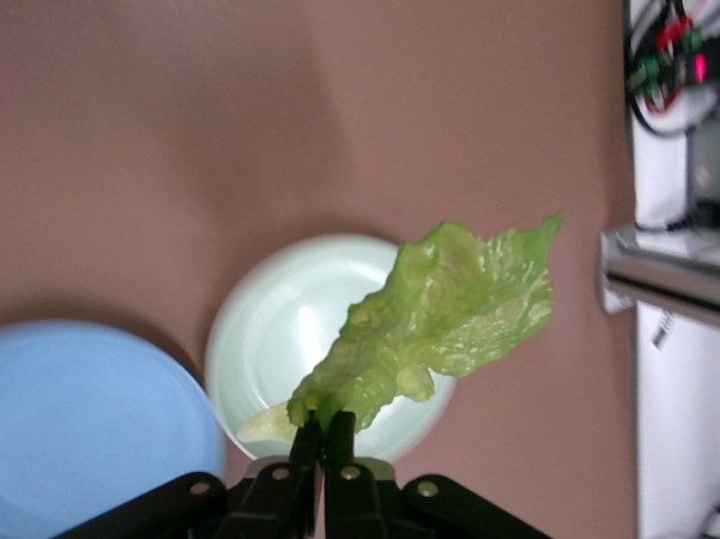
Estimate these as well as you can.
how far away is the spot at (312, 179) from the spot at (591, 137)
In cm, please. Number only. 25.5
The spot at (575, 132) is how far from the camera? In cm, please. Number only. 40.5
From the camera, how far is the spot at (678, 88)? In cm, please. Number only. 41.9
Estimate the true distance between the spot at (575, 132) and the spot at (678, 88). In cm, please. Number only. 10.9
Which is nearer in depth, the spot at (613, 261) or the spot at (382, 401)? spot at (382, 401)
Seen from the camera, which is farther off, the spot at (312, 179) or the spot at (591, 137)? spot at (591, 137)
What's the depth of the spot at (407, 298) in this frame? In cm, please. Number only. 16.2
